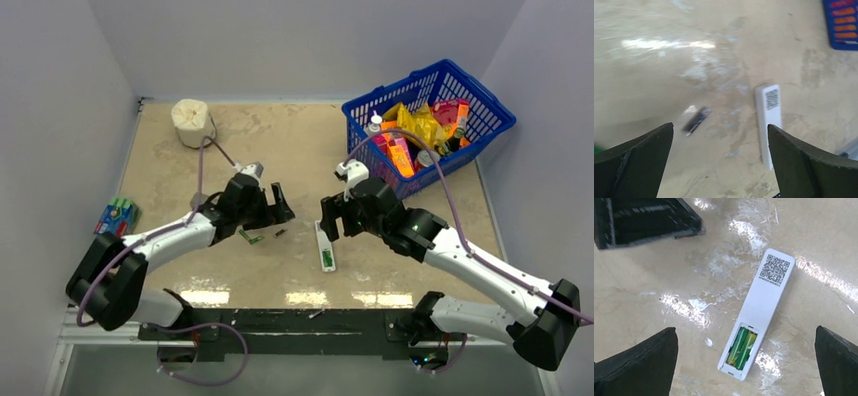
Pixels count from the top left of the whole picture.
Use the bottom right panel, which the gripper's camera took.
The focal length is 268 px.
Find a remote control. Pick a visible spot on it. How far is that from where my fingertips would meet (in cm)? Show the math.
Where the fingertips would meet: at (745, 333), depth: about 14.9 cm
Remote control: at (764, 294), depth: about 29.2 cm
Ahead = object depth - fingertip depth = 29.2 - 14.9 = 14.3 cm
Right of the fingertips: about 2.0 cm
Down from the fingertips: about -2.6 cm
Straight-line distance = sqrt(ahead^2 + right^2 + down^2) = sqrt(14.3^2 + 2.0^2 + (-2.6)^2) = 14.7 cm
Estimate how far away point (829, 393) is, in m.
0.121
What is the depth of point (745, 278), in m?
0.317
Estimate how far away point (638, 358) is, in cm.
9.8
